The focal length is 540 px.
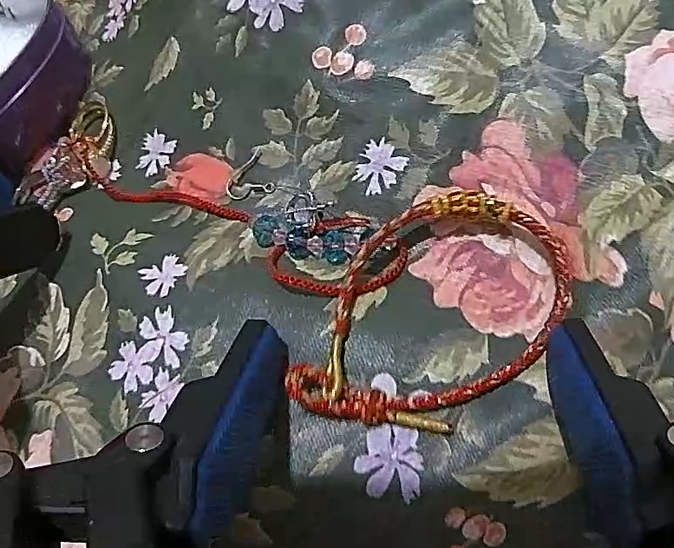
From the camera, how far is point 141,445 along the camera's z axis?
7.9 centimetres

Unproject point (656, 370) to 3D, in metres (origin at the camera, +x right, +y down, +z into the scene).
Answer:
(0.064, 0.022, 0.095)

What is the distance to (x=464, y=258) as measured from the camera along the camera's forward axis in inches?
5.29

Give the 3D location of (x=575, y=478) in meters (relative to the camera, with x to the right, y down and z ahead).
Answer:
(0.045, 0.042, 0.093)

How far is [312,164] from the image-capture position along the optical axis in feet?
0.50

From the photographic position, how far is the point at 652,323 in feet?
0.33

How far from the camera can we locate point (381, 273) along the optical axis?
13.8 cm

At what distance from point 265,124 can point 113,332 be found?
0.07 m

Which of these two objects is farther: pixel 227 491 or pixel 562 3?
pixel 562 3

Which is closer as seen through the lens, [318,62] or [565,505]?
[565,505]

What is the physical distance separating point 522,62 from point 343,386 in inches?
3.95

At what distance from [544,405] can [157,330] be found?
0.10 metres

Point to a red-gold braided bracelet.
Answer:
(487,287)

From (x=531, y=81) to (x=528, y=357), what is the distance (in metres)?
0.08

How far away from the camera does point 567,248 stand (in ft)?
0.40

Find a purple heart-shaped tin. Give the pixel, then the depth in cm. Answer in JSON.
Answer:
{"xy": [53, 61], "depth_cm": 15.9}

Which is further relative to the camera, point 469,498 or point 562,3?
point 562,3

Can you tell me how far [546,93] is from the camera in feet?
0.44

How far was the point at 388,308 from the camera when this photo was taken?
0.13 meters
